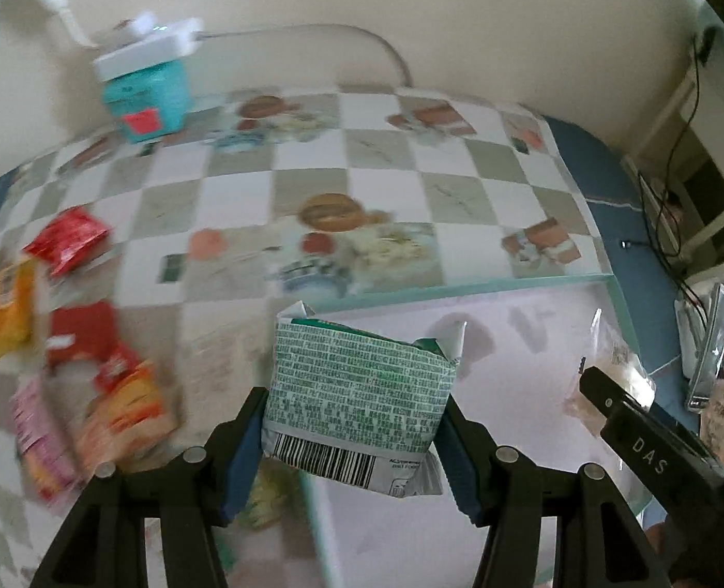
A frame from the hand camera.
The z-distance from the camera to the surface at <566, 345> is 0.225 m.
Seen from the camera, the green-and-white printed foil snack packet seen at <359, 396> lies at a depth of 0.093 m.
Of the surface at <516, 149> and the surface at <528, 472>, the one sitting further away is the surface at <516, 149>.
From the lens, the surface at <126, 220> is about 0.225 m away.
From the viewpoint of this photo, the surface at <394, 181> is 0.267 m away.
The depth of the surface at <219, 193> is 0.244 m.
